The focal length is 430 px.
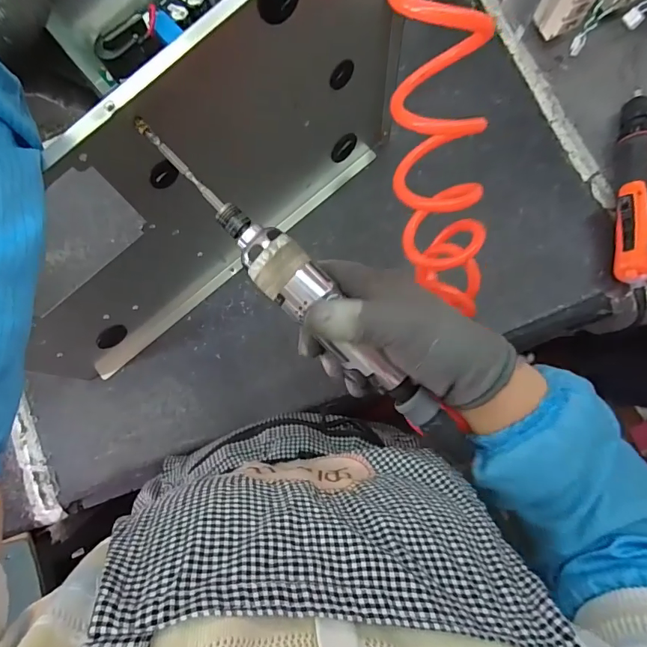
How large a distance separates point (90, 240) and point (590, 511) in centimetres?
64.0

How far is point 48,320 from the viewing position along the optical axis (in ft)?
1.74

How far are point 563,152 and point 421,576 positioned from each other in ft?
1.98

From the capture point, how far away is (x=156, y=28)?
324 mm

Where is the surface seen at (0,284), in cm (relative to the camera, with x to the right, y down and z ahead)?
(-16.6, -2.0, 20.2)

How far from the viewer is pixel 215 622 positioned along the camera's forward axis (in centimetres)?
16.2

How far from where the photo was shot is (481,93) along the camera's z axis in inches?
25.31

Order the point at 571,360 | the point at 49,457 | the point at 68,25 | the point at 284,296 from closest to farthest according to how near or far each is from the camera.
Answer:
the point at 284,296 → the point at 68,25 → the point at 49,457 → the point at 571,360

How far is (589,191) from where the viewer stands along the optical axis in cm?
60.9

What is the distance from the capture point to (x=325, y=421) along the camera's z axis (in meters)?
0.44

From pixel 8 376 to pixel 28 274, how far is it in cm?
6.1

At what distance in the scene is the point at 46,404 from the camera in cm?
54.0

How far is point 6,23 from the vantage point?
277 mm

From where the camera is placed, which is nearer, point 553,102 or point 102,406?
point 102,406

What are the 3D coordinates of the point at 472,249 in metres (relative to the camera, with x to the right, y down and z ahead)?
(0.110, -0.054, 0.339)

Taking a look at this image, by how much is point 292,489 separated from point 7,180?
0.810 ft

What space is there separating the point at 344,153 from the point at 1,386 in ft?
1.58

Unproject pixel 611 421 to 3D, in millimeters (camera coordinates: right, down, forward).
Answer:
(191, 67, 307)

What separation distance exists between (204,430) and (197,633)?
395 millimetres

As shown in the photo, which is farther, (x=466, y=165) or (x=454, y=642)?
(x=466, y=165)

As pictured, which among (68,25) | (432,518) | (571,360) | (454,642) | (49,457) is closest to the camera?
(454,642)

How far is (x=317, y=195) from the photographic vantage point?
1.949ft

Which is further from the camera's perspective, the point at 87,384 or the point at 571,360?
the point at 571,360
